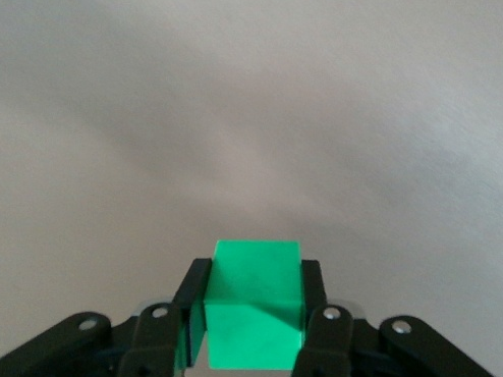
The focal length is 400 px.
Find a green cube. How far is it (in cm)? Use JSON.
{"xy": [254, 304], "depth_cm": 12.9}
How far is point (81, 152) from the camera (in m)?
0.249
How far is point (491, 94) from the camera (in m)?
0.233
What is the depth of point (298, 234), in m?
0.266
